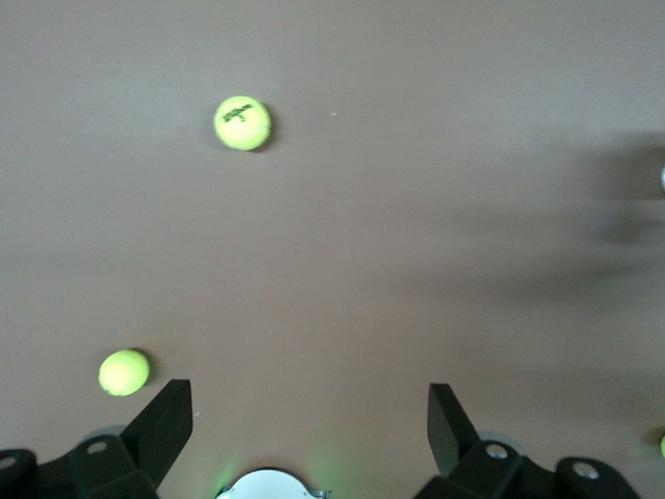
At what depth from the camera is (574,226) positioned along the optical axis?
603 mm

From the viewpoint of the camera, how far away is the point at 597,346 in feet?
2.138

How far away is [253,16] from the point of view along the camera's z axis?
0.533 m

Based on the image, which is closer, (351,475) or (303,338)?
(303,338)

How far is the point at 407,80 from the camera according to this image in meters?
0.553

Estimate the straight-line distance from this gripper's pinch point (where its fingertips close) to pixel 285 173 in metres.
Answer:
0.460

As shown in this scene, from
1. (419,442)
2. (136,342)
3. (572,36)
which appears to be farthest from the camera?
(419,442)

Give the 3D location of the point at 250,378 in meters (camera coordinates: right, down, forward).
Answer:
(-0.140, 0.206, 0.663)

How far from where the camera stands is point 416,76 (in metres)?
0.552

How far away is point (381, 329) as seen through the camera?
64.2cm

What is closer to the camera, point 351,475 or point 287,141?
point 287,141

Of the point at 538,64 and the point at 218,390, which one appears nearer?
the point at 538,64

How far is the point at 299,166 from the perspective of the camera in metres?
0.581

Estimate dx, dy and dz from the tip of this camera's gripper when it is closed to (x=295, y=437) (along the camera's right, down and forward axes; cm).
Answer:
(-5.9, 25.3, 52.6)

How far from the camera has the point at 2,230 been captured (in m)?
0.601

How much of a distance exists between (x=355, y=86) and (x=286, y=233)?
23.0 cm

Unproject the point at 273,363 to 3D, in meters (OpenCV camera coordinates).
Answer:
(-0.101, 0.178, 0.656)

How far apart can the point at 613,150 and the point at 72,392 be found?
92.9 cm

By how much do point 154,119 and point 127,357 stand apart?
360mm

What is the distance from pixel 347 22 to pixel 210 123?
0.761 feet

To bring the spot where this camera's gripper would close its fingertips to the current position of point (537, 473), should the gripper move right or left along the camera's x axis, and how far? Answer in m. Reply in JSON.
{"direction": "right", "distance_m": 0.062}

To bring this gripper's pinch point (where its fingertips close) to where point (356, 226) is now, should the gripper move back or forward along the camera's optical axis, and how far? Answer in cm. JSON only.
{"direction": "forward", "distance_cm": 43.8}

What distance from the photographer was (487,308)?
0.635 metres

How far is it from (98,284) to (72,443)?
303 millimetres

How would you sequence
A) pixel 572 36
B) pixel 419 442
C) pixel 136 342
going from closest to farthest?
1. pixel 572 36
2. pixel 136 342
3. pixel 419 442

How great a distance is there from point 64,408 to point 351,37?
74.4 centimetres

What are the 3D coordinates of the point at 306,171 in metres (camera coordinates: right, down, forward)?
(-0.043, -0.120, 0.583)
